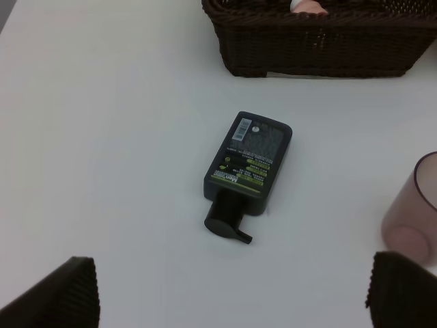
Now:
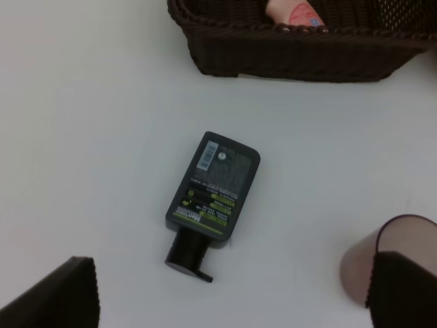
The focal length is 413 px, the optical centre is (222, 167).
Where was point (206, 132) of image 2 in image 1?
[240, 112]
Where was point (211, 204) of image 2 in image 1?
[247, 168]
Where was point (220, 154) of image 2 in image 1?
[253, 128]
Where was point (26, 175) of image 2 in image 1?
[76, 156]
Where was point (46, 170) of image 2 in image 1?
[93, 152]
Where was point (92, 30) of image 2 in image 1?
[136, 46]
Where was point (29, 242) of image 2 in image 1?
[76, 211]
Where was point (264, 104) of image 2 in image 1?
[293, 97]
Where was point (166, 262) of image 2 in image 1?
[206, 221]
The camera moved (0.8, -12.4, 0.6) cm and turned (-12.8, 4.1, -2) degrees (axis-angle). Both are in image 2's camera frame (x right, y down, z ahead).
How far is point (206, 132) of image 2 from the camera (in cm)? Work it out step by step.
Same point in image 1: (240, 112)
Lens distortion: small
Without the rotation = (240, 112) rotated by (12.8, -4.1, 2) degrees = (214, 14)
Parallax in y = 14 − 132 = -118 px
Pixels from centre = 14 − 167 = -153 px
Depth = (focal length × move down − pixels from centre × move ahead) / parallax = (413 × (-12.4) − (-153) × 0.6) / (-118) = (-5121.2 − (-91.8)) / (-118) = -5029.4 / (-118) = 42.6 cm
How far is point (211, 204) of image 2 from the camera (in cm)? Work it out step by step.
Same point in image 1: (247, 168)
Lens distortion: small
Without the rotation = (247, 168) rotated by (12.8, -4.1, 2) degrees = (219, 75)
Parallax in y = 75 − 204 = -129 px
Pixels from centre = 75 − 167 = -92 px
Depth = (focal length × move down − pixels from centre × move ahead) / parallax = (413 × (-12.4) − (-92) × 0.6) / (-129) = (-5121.2 − (-55.2)) / (-129) = -5066 / (-129) = 39.3 cm
